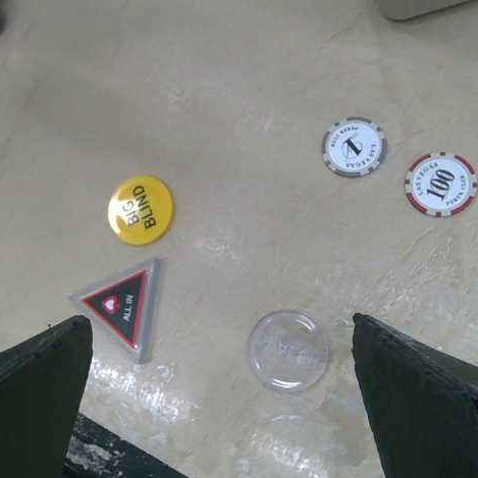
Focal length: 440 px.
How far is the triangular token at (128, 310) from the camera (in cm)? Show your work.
Real span ≈ 5.7 cm
Edges: (113, 277), (147, 350)
Apparent span = √((147 − 113)² + (350 − 277)²) = 81 px
Depth = focal length × real span ÷ apparent span = 440 × 5.7 ÷ 81 = 31.0 cm
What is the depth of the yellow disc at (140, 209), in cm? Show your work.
Real span ≈ 4.9 cm
Edges: (140, 176), (140, 245)
Apparent span = 245 − 176 = 69 px
Depth = focal length × real span ÷ apparent span = 440 × 4.9 ÷ 69 = 31.2 cm
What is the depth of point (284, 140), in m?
0.297
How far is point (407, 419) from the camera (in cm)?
10.2
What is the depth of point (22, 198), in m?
0.347
